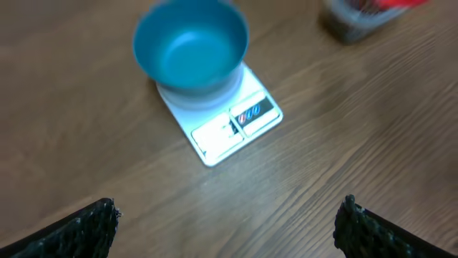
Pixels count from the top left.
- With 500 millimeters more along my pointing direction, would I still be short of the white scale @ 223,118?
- no
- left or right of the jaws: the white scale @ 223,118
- Left.
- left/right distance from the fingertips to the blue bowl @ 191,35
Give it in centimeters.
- It comes to 6.8 centimeters to the left.
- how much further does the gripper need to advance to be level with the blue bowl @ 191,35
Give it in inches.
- 14.4 inches or so.
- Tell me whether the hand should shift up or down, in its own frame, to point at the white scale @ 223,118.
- The gripper should go down.
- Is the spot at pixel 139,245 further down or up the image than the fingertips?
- The spot at pixel 139,245 is further down in the image.
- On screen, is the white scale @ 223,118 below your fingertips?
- No.
